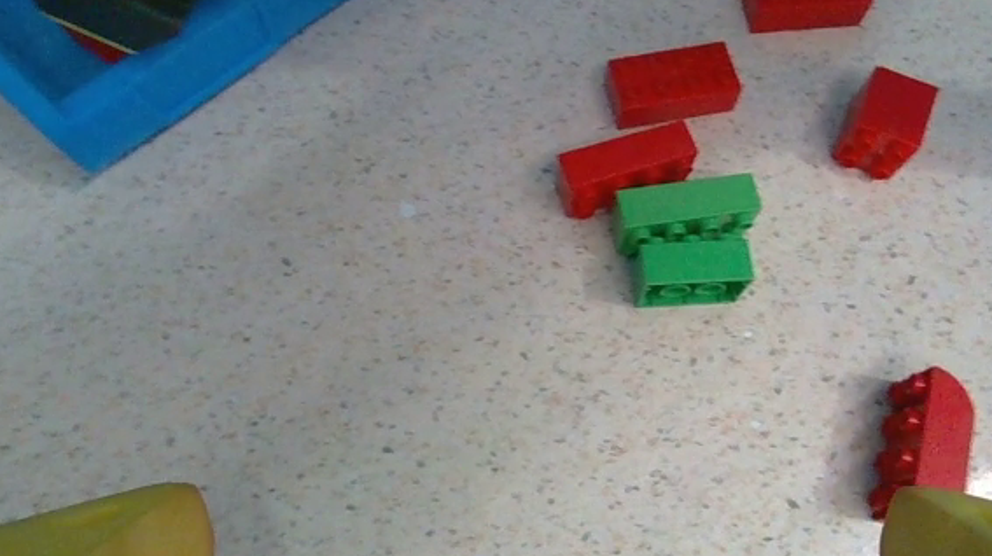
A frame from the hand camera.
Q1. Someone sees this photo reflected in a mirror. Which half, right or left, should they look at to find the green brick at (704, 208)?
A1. left

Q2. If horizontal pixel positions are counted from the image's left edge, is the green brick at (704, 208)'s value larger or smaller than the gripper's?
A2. larger

